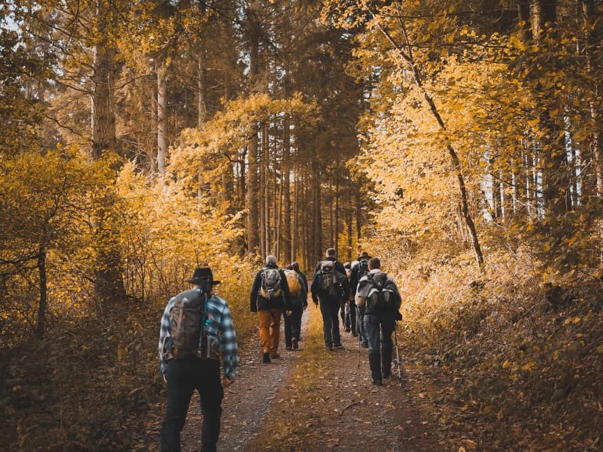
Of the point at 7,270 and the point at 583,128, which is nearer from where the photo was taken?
the point at 583,128

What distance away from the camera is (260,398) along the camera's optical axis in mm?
6833

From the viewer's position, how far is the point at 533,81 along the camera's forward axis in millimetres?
5067

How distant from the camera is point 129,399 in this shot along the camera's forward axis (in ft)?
20.4

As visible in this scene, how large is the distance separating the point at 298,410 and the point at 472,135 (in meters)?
5.25

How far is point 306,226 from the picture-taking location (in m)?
39.3

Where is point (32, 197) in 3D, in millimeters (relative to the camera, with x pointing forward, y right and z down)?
(7079, -4197, -445)

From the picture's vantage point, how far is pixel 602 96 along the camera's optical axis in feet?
15.0

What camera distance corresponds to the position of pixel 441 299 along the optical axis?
10580 mm

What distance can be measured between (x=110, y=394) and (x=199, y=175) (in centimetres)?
1400

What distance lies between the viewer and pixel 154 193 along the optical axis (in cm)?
1147

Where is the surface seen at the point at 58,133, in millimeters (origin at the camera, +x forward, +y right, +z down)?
(24699, -13223, -5029)

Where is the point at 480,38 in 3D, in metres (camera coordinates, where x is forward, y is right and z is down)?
(8.80, 3.56, -3.72)

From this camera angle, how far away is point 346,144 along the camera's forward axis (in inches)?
930

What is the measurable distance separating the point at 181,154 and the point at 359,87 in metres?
10.5

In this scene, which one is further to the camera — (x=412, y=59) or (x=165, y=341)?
(x=412, y=59)

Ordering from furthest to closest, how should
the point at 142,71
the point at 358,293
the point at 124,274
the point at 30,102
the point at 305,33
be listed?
1. the point at 305,33
2. the point at 142,71
3. the point at 124,274
4. the point at 358,293
5. the point at 30,102

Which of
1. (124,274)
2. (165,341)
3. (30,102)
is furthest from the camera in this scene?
(124,274)

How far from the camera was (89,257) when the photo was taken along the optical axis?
822 centimetres

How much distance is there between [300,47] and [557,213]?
699 inches

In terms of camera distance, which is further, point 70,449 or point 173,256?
point 173,256

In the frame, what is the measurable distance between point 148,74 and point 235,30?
3.98 m

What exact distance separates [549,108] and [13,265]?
7.94m
